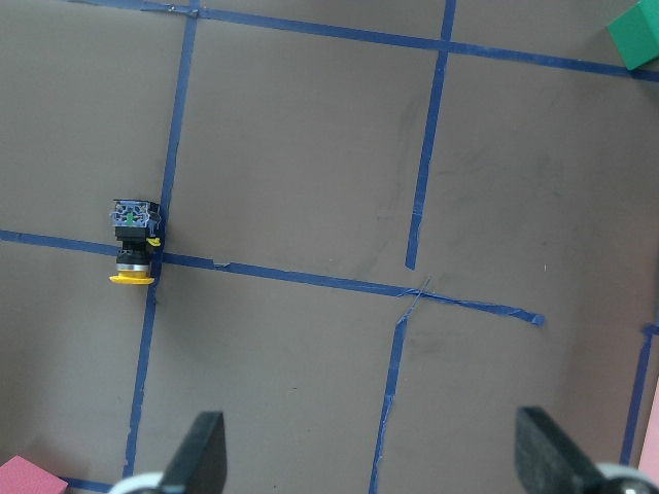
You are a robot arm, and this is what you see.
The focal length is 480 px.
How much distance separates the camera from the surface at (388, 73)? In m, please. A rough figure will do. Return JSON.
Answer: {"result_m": 0.45}
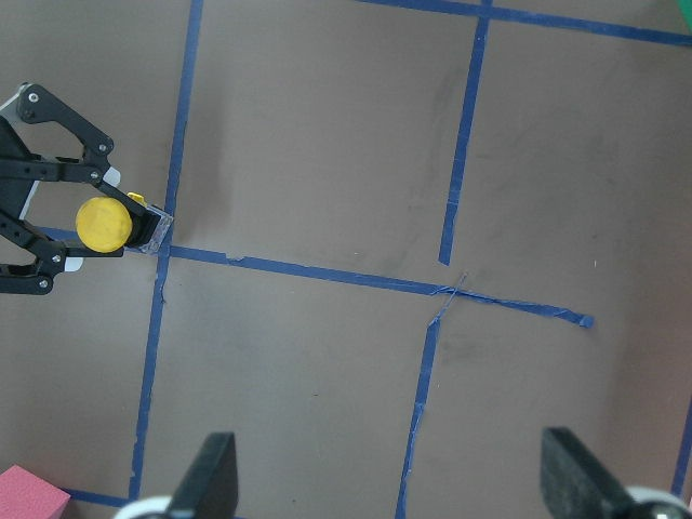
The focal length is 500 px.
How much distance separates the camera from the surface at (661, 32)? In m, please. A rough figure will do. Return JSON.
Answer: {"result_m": 0.41}
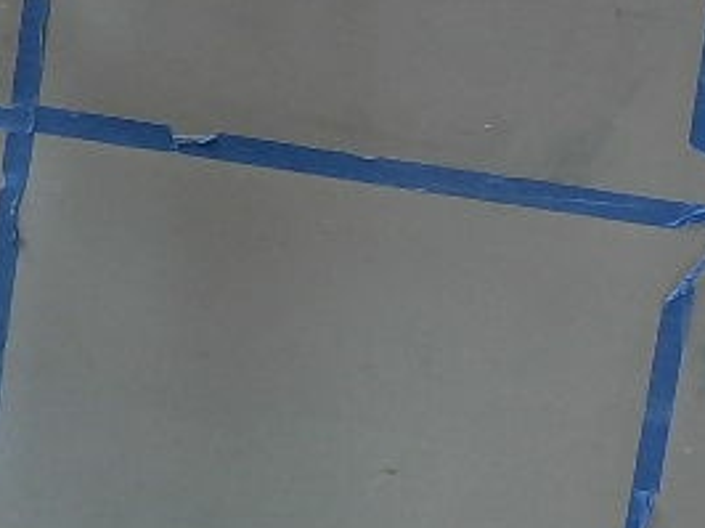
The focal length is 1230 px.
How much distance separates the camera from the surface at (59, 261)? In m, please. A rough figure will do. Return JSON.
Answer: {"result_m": 0.46}
